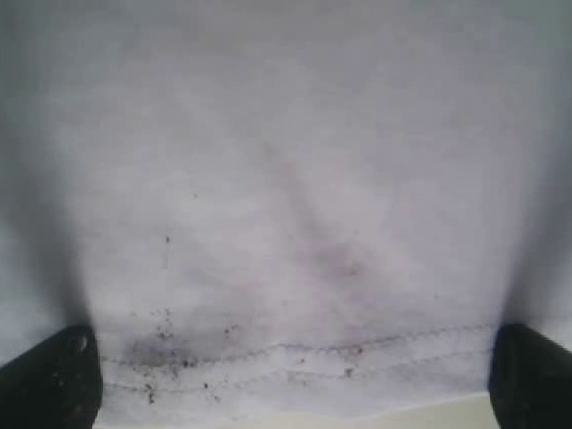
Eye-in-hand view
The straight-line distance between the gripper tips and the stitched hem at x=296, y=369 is 0.5 centimeters.
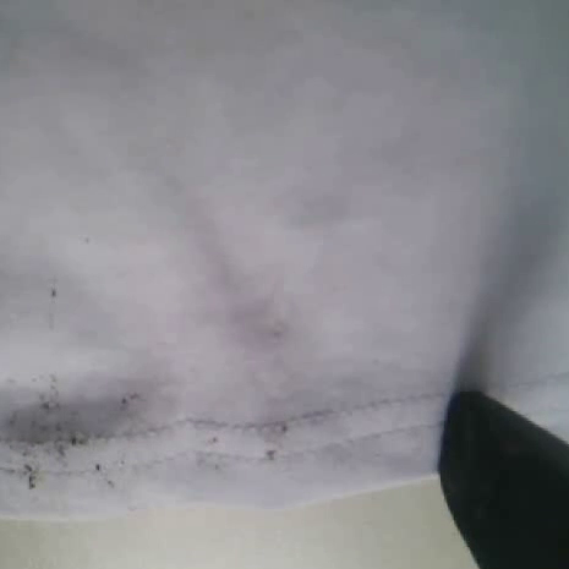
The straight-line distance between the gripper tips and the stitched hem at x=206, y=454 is 0.6 centimeters.
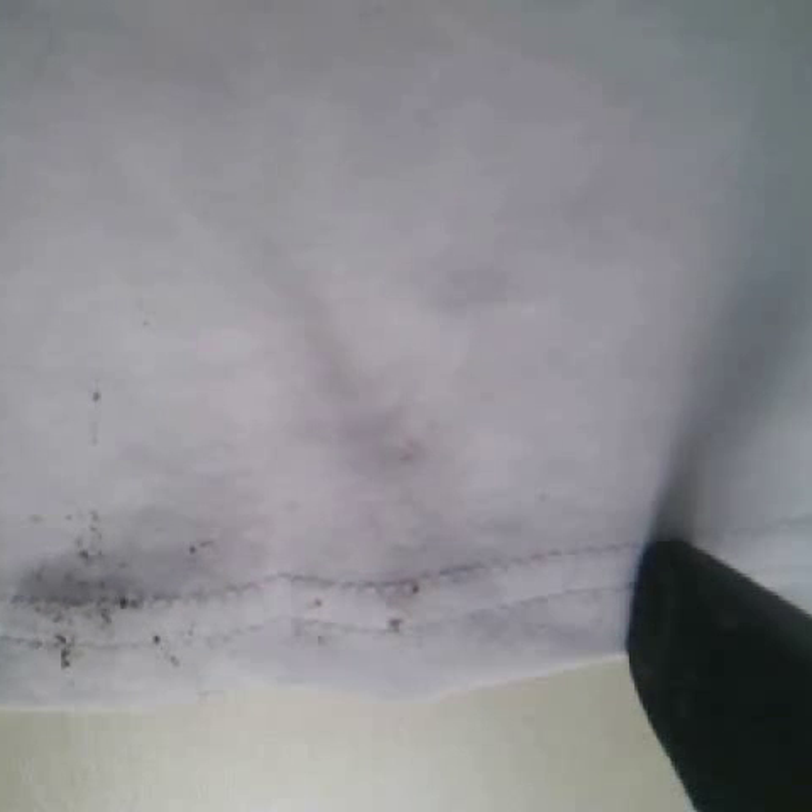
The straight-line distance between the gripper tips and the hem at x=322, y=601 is 0.3 centimeters.
